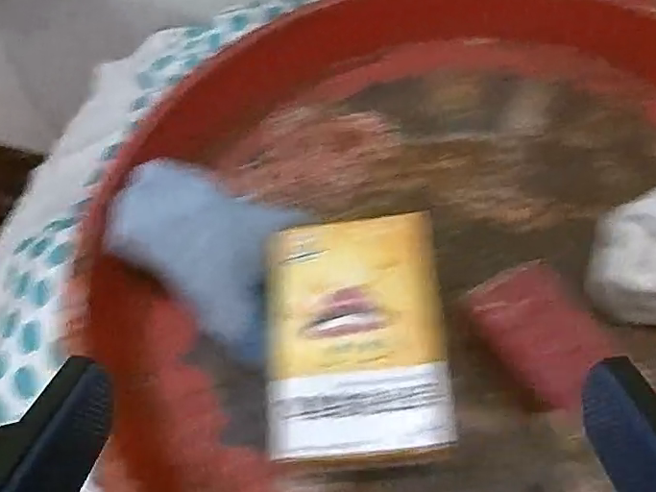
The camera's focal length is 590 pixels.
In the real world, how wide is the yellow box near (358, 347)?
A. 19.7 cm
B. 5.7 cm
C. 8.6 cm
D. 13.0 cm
B
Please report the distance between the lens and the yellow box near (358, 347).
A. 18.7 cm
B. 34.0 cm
A
